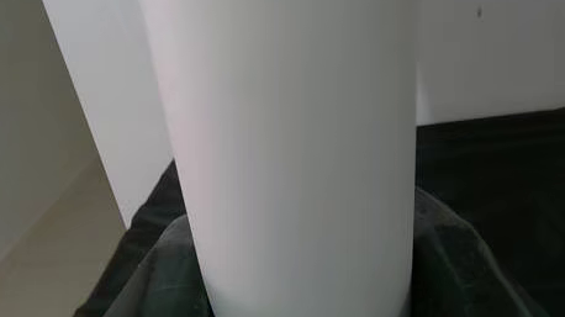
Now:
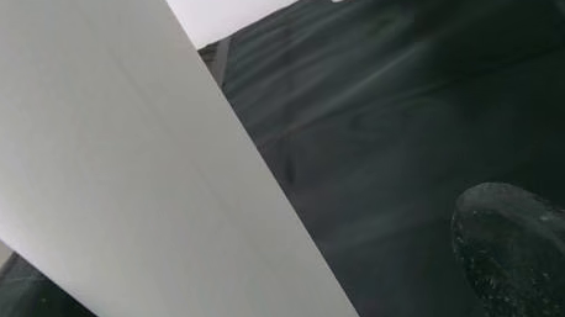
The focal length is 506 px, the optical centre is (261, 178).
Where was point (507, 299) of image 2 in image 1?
on the gripper
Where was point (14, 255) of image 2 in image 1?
on the gripper
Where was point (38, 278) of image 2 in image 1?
on the gripper
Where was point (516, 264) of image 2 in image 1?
on the gripper
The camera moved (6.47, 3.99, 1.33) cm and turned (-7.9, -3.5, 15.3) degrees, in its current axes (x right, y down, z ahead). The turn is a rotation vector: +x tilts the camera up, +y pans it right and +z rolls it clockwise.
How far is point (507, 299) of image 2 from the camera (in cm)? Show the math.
In image 1: it moves with the camera, so can't triangulate
Depth by eye: about 8.3 cm
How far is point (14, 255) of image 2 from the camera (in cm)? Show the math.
In image 1: it moves with the camera, so can't triangulate
Depth by eye: about 7.4 cm
